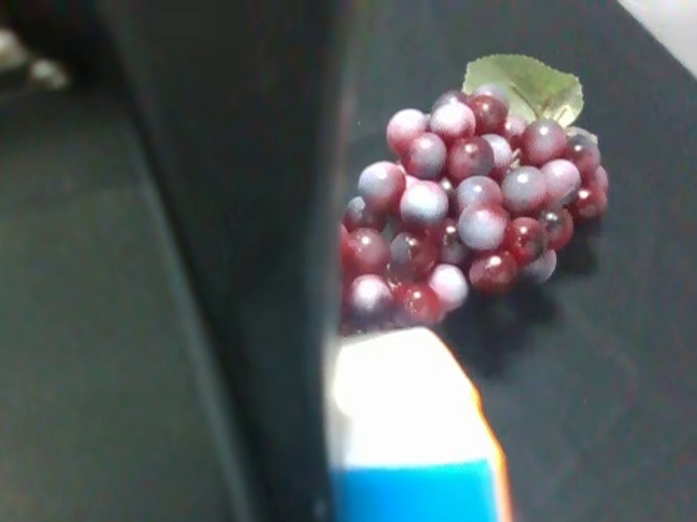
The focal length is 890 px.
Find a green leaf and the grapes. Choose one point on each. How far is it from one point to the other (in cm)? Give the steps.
Green leaf: pixel (529, 87), depth: about 37.9 cm
Grapes: pixel (472, 213), depth: about 32.8 cm
Gap across the image: about 7.1 cm
Depth gap = 37.9 - 32.8 = 5.1 cm
Total distance = sqrt(gap across the image^2 + depth gap^2) = sqrt(7.1^2 + 5.1^2) = 8.7 cm
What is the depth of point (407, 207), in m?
0.336
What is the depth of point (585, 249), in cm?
39.1
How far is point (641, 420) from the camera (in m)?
0.363
